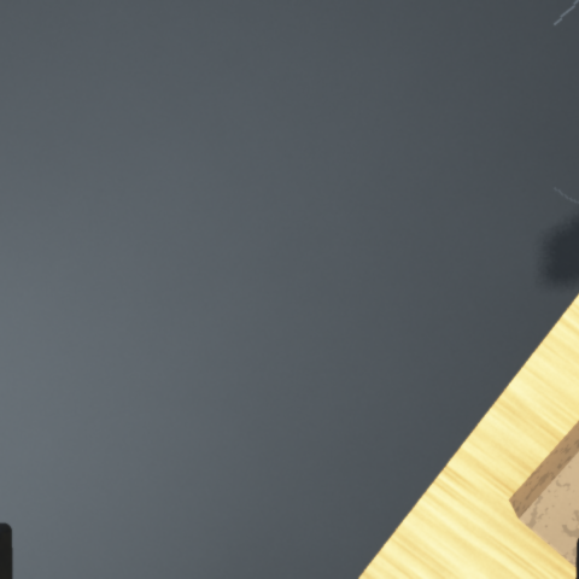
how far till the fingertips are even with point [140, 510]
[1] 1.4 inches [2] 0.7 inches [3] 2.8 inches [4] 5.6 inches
4

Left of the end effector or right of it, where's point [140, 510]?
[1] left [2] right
1

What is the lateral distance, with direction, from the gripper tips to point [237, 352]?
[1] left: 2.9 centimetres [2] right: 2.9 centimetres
1

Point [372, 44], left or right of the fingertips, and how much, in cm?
right: 1.4 centimetres

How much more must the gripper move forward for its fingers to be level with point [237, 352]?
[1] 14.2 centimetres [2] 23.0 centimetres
1

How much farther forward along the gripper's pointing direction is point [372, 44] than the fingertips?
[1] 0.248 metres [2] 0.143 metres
2

